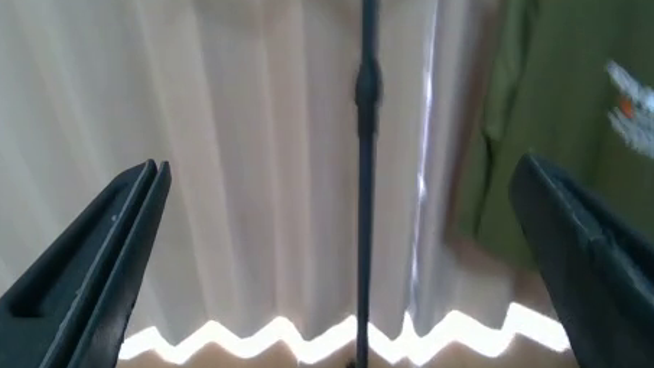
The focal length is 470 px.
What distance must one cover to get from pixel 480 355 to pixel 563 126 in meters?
0.698

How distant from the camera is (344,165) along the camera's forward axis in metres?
0.845

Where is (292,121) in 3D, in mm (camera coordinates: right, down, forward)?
(-58, -104, 785)

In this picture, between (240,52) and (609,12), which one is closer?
(609,12)

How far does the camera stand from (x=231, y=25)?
695mm

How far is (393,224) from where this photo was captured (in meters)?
0.911

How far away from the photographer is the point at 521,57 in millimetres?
626

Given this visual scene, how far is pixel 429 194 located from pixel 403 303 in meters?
0.290

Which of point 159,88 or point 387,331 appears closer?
point 159,88

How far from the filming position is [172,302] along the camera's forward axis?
1043 mm

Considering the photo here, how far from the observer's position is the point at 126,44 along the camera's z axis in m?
0.705

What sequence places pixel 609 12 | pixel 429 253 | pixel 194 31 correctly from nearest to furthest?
pixel 609 12 < pixel 194 31 < pixel 429 253

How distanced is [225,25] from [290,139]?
21.3cm

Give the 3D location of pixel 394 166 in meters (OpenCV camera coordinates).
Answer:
(0.119, -0.031, 0.840)

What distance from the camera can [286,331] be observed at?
3.621 feet

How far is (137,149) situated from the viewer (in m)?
0.814

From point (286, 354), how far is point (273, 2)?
2.687 ft

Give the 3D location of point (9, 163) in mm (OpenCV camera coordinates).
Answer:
(-575, -37, 820)

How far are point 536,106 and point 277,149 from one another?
0.409 m

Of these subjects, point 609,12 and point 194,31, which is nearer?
point 609,12

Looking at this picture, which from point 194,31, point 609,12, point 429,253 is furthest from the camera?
point 429,253

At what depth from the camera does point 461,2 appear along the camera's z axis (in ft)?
2.254

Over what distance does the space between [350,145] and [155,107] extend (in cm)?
33.6
